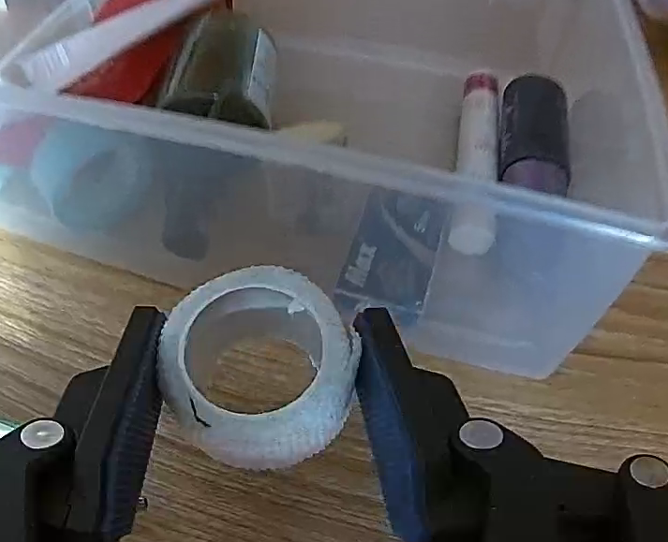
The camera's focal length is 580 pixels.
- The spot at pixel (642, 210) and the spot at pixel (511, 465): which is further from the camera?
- The spot at pixel (642, 210).
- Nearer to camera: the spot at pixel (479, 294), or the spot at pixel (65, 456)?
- The spot at pixel (65, 456).
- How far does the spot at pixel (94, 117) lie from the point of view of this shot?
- 0.119 m.
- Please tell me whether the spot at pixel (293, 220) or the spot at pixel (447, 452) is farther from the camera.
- The spot at pixel (293, 220).
